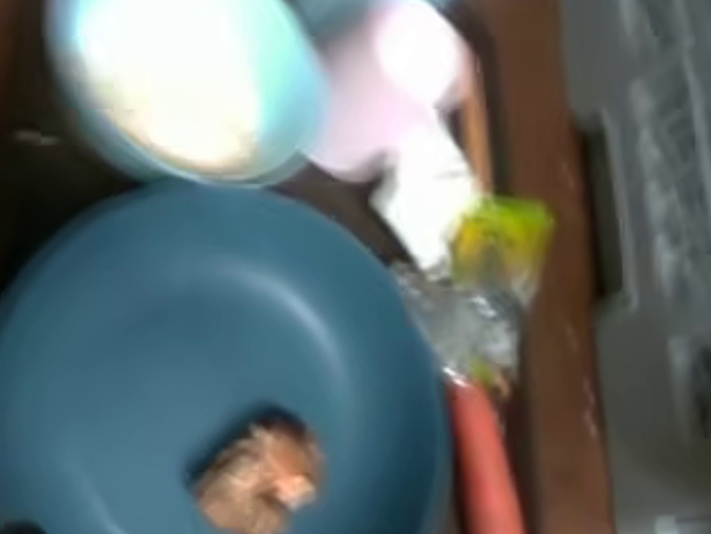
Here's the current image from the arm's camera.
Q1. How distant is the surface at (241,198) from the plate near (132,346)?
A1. 7.9 centimeters

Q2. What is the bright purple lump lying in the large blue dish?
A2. The lump in the large blue dish is brownish-orange, not purple.

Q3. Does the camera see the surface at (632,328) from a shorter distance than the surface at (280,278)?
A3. no

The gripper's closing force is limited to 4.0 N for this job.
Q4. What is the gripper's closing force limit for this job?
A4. 4.0 N

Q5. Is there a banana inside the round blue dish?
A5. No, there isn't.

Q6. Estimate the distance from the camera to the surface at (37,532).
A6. 9.4 centimeters

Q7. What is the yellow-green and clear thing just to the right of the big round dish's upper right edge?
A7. It looks like a crinkled piece of clear plastic packaging with a yellow-green part.

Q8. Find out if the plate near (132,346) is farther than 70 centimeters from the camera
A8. no

